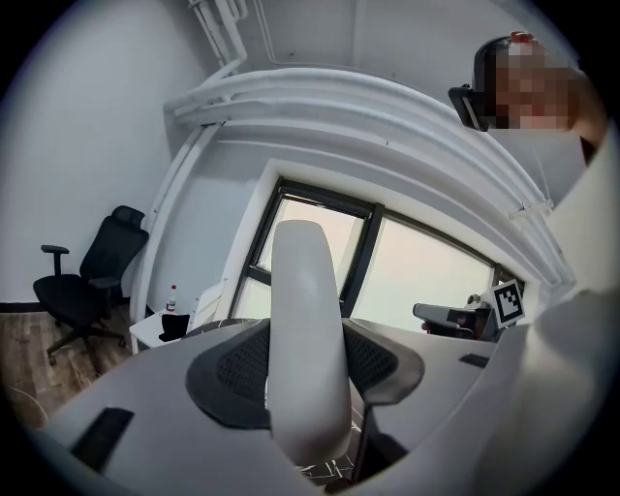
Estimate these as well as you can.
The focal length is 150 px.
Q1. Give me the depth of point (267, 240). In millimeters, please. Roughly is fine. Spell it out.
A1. one thousand three hundred seven millimetres

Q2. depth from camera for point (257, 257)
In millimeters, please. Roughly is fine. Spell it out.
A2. one thousand two hundred fifty-five millimetres

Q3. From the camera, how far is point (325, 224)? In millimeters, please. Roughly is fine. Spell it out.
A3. one thousand two hundred seventy-nine millimetres

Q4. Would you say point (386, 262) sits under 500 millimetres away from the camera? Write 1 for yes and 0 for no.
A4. 0

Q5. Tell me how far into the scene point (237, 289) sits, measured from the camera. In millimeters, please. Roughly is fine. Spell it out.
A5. one thousand one hundred ninety-one millimetres

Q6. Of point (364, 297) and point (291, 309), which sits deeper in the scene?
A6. point (364, 297)

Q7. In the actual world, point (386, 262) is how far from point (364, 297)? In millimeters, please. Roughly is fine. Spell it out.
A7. three hundred fifty-five millimetres

